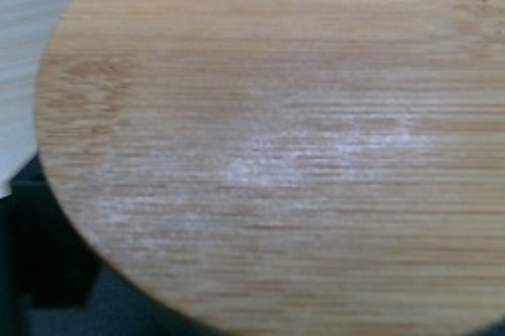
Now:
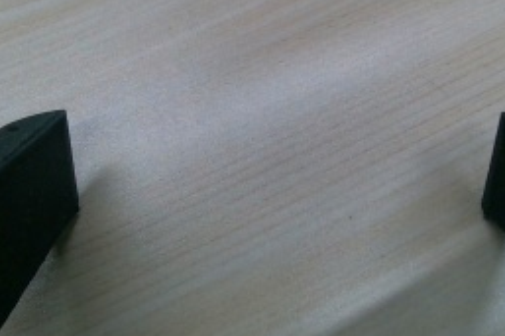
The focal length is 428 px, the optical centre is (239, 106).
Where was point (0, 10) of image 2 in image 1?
out of view
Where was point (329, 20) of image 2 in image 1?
out of view
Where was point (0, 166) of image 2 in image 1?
on the gripper
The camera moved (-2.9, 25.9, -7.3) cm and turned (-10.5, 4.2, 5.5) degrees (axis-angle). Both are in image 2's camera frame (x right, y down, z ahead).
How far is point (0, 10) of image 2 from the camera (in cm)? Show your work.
In image 1: out of view, so can't triangulate
Depth ≈ 12.3 cm
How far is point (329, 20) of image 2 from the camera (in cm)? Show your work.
In image 1: out of view, so can't triangulate
Depth ≈ 12.2 cm
